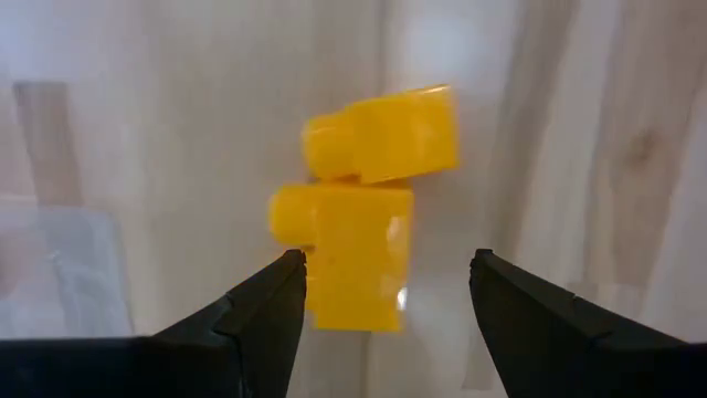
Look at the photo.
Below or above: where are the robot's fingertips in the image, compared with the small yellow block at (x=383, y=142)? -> below
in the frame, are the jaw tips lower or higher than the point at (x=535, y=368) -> higher
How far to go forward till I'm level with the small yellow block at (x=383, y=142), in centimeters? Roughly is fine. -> 4
